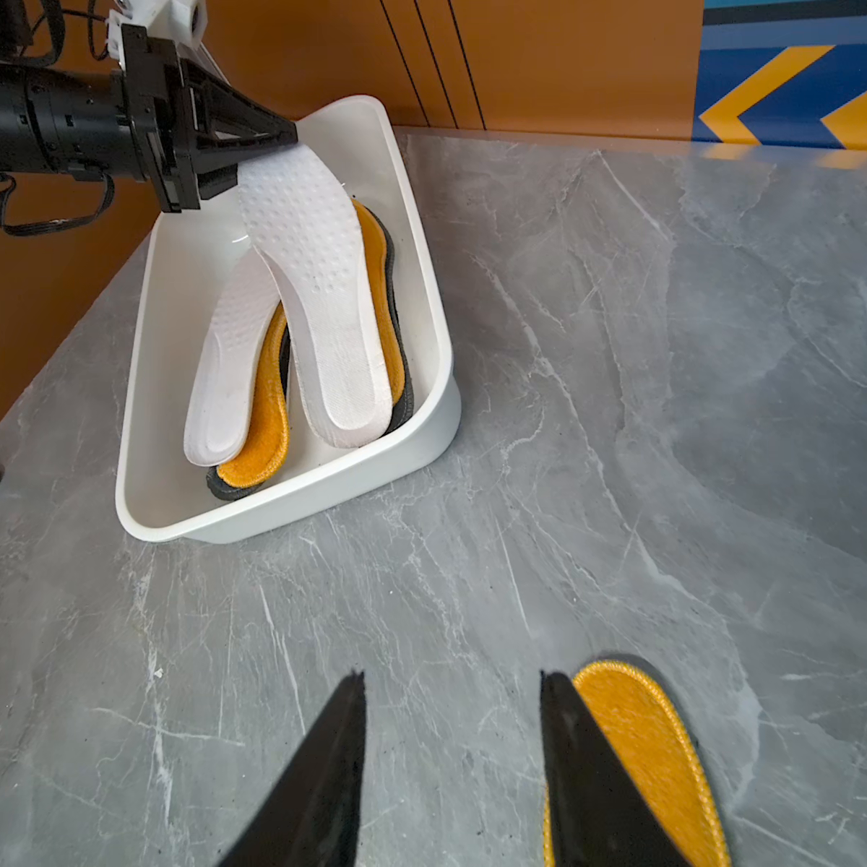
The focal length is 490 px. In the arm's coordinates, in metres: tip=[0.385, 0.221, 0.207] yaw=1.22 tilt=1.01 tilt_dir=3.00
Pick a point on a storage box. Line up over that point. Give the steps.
Storage box: pixel (300, 506)
Going straight down, the gripper lands at: (572, 710)
Offset right in the image ≈ -0.158 m
Offset up in the image ≈ 0.107 m
Image right, in the arm's axes = (cos(yaw), sin(yaw)) = (cos(1.22), sin(1.22)) = (0.344, 0.939)
Image up, in the arm's axes = (-sin(yaw), cos(yaw)) = (-0.939, 0.344)
Move = offset right · image right + offset up · image up = -0.158 · (0.344, 0.939) + 0.107 · (-0.939, 0.344) = (-0.155, -0.112) m
New position = tip + move = (0.385, 0.221) + (-0.155, -0.112) = (0.230, 0.109) m
Distance to move = √((-0.155)² + (-0.112)²) = 0.191 m
Lined up before the move (within 0.02 m)? 0.191 ≥ 0.02, so no
